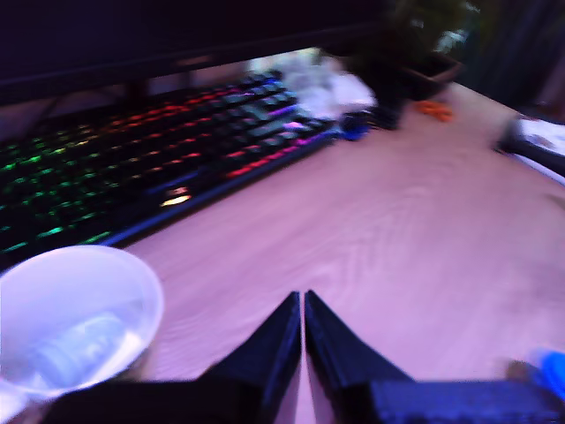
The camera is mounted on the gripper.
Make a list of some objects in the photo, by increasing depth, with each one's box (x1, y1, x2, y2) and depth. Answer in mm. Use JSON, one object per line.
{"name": "clear plastic bottle", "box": [28, 312, 126, 389], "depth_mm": 217}
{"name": "white plastic cup", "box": [0, 246, 164, 401], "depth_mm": 235}
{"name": "black monitor", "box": [0, 0, 390, 104], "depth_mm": 253}
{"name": "blue plastic object", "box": [340, 113, 370, 141], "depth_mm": 508}
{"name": "green plant", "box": [365, 0, 496, 67], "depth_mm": 568}
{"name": "brown plant pot", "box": [396, 52, 463, 101], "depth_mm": 598}
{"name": "orange plastic object", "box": [416, 101, 454, 122], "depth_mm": 602}

